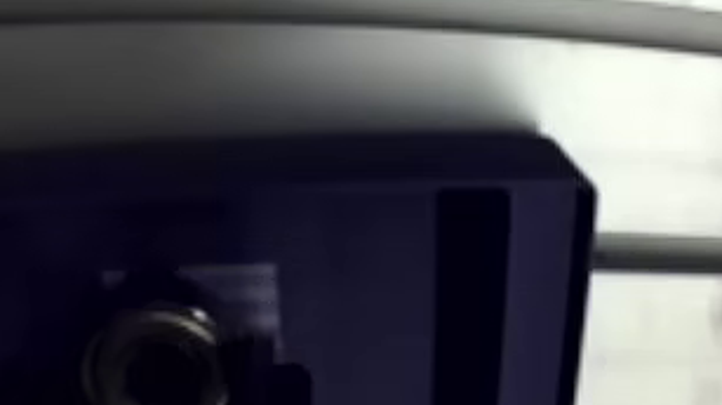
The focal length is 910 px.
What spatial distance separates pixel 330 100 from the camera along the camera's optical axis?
17.5 cm

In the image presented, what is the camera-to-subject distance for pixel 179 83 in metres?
0.172

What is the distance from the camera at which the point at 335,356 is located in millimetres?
188

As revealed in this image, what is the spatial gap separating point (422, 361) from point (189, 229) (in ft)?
0.186

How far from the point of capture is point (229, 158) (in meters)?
0.164

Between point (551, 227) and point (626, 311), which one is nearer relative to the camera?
point (551, 227)

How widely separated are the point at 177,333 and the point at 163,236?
0.064ft

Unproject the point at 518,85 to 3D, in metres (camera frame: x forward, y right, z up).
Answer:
(0.176, 0.031, 0.023)

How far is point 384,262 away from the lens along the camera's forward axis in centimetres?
18.1

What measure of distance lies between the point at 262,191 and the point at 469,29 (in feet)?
0.179

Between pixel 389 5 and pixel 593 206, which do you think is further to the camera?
pixel 389 5

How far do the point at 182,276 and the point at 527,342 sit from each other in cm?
7.0

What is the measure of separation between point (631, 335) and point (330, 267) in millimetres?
72

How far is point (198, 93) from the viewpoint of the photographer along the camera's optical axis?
0.173 m

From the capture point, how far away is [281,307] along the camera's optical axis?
0.601 ft

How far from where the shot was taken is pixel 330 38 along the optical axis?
171 millimetres

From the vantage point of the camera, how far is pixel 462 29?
0.174 meters

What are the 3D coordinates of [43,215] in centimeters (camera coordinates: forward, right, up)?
(17.4, -6.4, -0.2)

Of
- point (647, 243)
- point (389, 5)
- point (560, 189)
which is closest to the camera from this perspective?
point (560, 189)

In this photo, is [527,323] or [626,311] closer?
[527,323]

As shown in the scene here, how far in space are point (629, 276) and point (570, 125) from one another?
0.038 m

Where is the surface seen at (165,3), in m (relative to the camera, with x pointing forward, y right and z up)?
(0.170, -0.038, 0.039)

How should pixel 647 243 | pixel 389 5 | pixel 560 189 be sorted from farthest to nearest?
1. pixel 647 243
2. pixel 389 5
3. pixel 560 189
